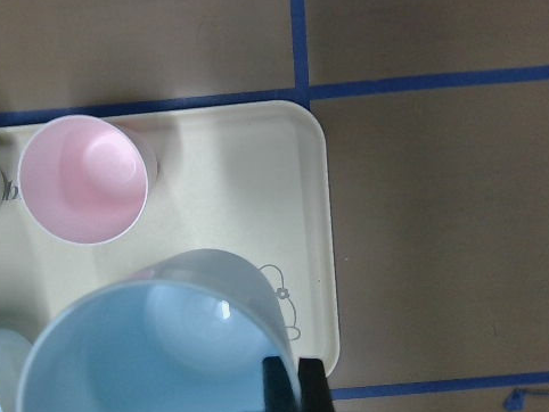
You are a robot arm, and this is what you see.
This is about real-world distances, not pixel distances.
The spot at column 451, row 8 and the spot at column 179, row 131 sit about 0.211 metres from each other.
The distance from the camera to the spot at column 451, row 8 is 0.372 metres.
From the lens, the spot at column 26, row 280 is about 0.398 metres away.
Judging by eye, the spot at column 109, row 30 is 0.368 metres from the camera.
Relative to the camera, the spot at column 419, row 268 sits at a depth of 0.409 metres.
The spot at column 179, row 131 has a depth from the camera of 0.381 metres.
